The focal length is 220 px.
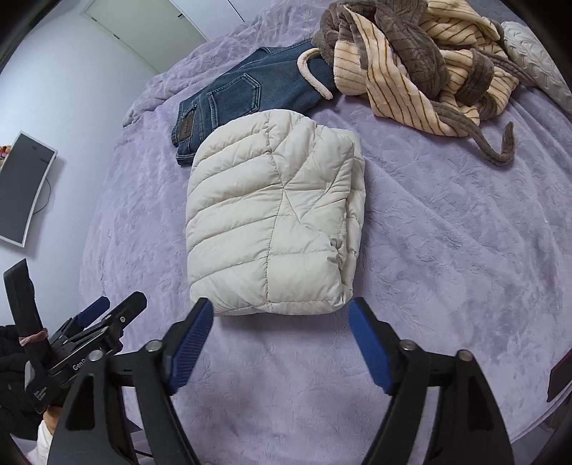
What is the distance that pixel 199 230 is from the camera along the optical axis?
0.897 feet

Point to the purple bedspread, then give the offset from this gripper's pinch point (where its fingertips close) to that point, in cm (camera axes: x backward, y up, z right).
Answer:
(447, 250), offset (-9.4, 2.7, 21.1)

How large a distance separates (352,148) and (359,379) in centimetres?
28.6

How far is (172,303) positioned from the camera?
377 mm

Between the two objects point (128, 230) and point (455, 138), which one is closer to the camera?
point (455, 138)

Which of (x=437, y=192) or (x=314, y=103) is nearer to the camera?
(x=437, y=192)

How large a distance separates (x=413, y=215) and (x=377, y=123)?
7.10 inches

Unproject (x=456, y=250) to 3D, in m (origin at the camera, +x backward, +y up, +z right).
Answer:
(-0.218, -0.009, 0.226)

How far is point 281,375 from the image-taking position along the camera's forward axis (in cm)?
25.5

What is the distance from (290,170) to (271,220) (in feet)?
0.21

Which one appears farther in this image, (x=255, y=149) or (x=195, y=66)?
(x=195, y=66)

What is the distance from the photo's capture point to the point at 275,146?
0.25m

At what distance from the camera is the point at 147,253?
0.45m

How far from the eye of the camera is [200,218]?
0.908 ft

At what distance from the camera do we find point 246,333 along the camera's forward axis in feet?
0.96

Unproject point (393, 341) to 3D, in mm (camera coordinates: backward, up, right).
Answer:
(-75, -40, 46)

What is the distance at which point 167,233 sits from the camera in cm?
43.3

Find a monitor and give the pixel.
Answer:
(25,186)

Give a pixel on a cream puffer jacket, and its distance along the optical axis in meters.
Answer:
(272, 218), 0.241 meters

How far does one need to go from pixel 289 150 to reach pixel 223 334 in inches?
10.89
